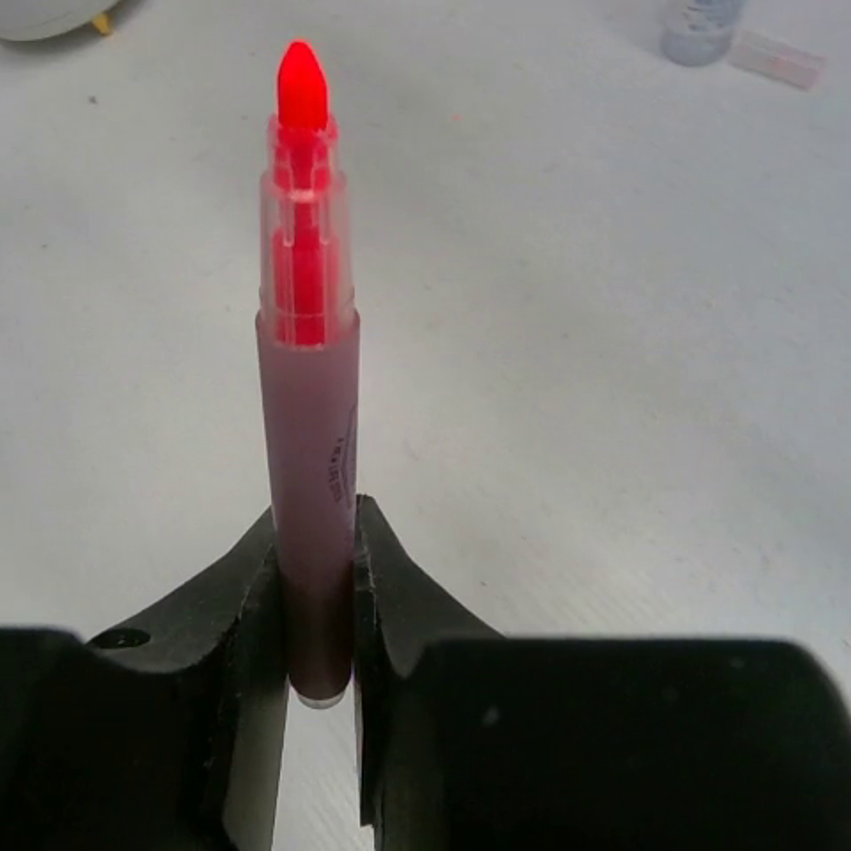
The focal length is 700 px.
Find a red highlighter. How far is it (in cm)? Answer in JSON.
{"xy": [309, 318], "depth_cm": 6.9}
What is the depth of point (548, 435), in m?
0.282
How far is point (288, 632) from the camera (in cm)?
10.7
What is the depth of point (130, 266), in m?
0.362
